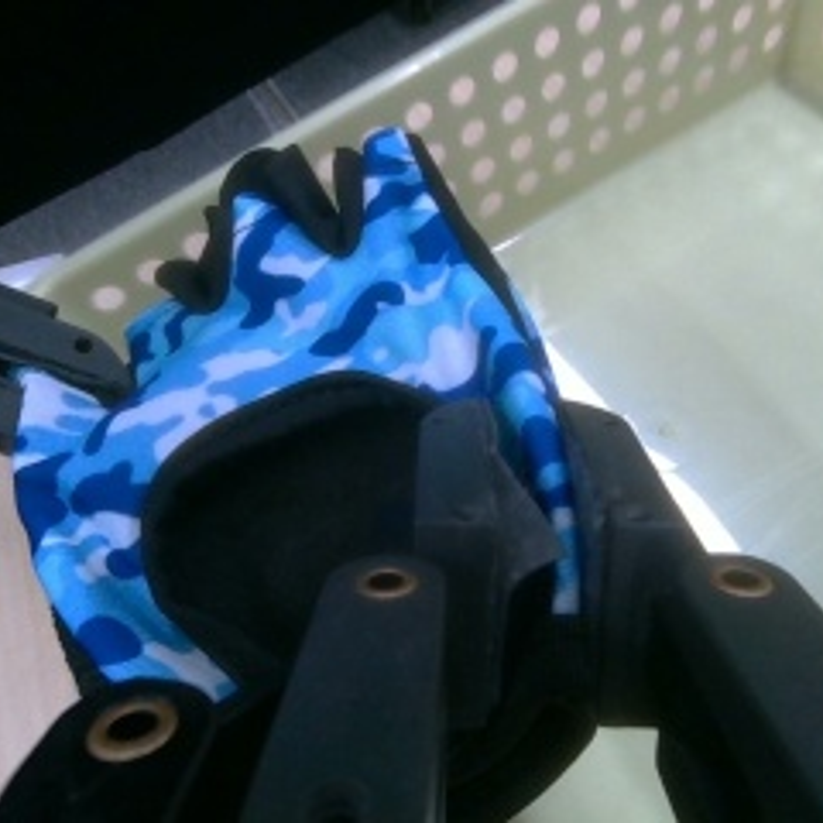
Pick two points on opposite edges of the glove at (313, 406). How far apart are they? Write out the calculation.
Real span ≈ 7.0 cm
Opposite edges: (14, 480), (543, 350)
Span in the image = √((543 - 14)² + (480 - 350)²) = 545 px
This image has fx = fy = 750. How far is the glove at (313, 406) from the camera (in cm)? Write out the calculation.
Depth = focal length × real span / span in the image = 750 × 7.0 / 545 = 9.6 cm
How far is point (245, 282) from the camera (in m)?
0.109
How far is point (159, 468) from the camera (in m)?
0.093
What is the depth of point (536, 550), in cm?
7.8
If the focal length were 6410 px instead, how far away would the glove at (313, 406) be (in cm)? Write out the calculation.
Depth = focal length × real span / span in the image = 6410 × 7.0 / 545 = 82.3 cm
